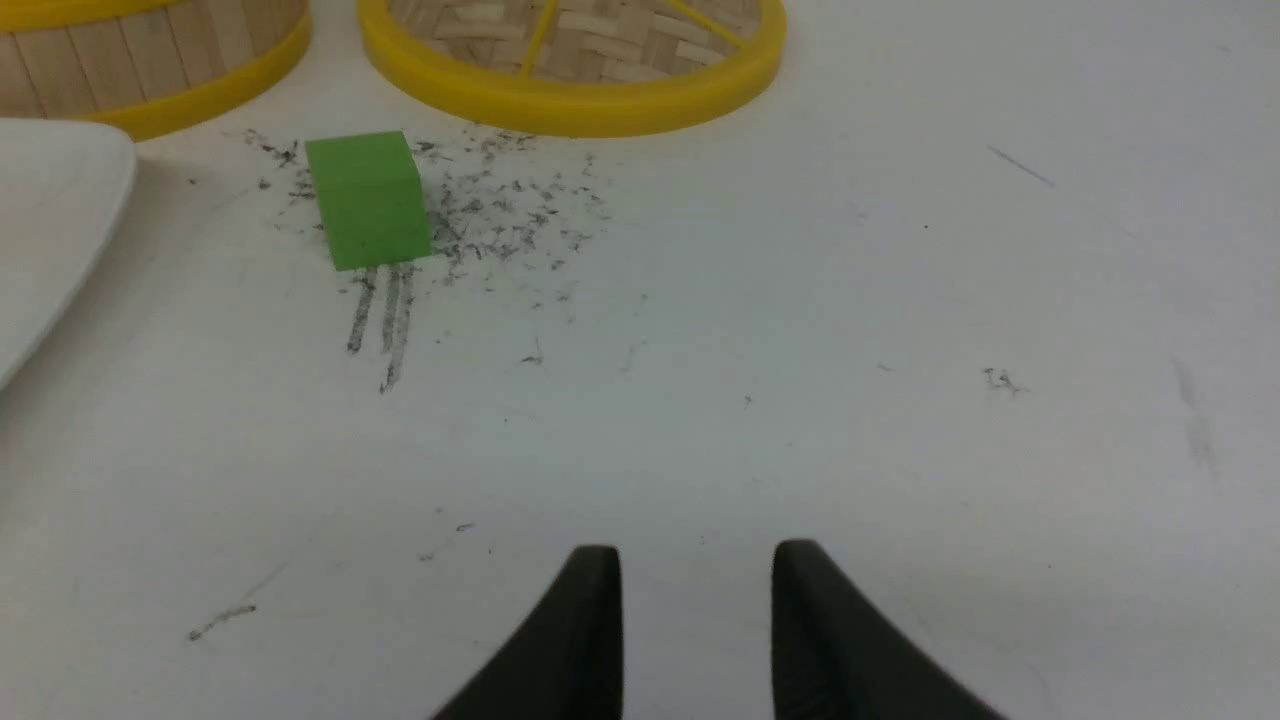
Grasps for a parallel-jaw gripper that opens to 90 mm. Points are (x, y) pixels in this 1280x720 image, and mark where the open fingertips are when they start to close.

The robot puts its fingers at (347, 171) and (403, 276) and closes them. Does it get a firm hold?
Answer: Yes

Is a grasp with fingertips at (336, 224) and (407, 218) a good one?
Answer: No

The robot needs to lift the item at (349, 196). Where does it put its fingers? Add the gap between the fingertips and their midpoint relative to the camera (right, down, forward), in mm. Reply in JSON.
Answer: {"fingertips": [[290, 232], [449, 211]], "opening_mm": 57, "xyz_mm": [-106, -58, 336]}

